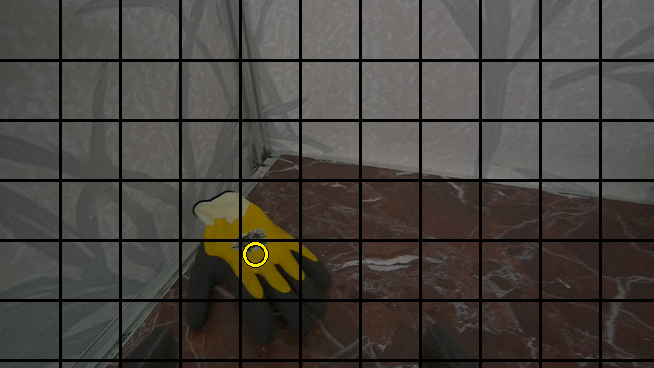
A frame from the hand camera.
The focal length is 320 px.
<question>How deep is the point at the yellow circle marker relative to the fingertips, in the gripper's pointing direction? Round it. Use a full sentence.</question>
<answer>The forward offset of the point at the yellow circle marker from the gripper's fingertips along the tool axis is 21 cm.</answer>
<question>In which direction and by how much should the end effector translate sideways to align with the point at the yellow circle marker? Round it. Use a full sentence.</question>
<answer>The lateral shift required before the jaws line up with the point at the yellow circle marker is 5 cm to the left.</answer>
